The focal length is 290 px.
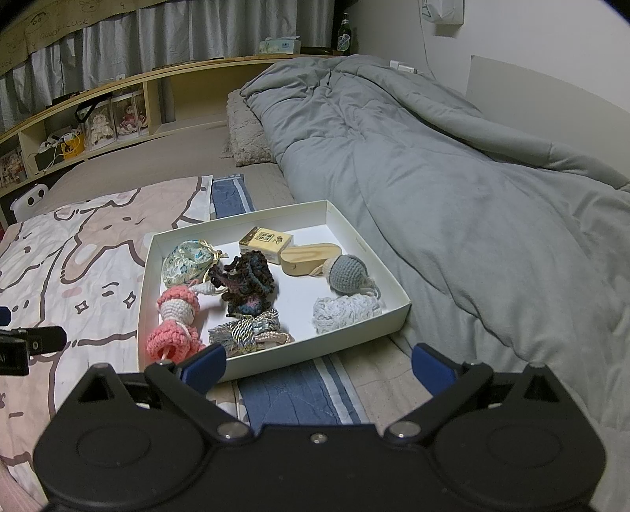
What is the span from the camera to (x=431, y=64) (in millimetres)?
813

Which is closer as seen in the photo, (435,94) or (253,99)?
(435,94)

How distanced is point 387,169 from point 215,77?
1193mm

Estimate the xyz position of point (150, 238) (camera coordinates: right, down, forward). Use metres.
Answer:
(-0.332, -0.068, 0.496)

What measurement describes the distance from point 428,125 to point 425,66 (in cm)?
46.6

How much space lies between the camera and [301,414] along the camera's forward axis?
273 millimetres

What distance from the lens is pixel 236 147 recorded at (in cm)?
80.7

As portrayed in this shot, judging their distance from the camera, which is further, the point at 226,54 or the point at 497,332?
the point at 226,54

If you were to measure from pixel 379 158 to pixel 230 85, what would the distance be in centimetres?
112.8

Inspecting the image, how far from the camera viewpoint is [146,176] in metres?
0.756

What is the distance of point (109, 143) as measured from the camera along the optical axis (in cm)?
95.3

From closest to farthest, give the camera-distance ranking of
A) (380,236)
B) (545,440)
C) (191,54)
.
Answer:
(545,440)
(380,236)
(191,54)

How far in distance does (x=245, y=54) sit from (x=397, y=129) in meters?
1.078

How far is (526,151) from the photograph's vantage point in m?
0.443

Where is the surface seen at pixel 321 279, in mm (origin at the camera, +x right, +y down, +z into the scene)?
(-1, 9, 423)

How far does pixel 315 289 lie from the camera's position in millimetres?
405

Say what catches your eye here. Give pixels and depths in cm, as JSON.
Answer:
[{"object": "grey crochet acorn", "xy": [349, 272], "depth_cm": 37.3}, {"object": "pink crochet doll", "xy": [175, 319], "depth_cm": 31.1}, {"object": "white yarn ball", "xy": [343, 311], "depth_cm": 32.6}, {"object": "wooden block", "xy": [311, 256], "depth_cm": 42.1}, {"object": "yellow packet", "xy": [266, 240], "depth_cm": 44.6}, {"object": "grey duvet", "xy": [473, 177], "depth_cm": 41.5}]

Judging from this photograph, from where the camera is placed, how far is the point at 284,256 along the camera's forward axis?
0.418m
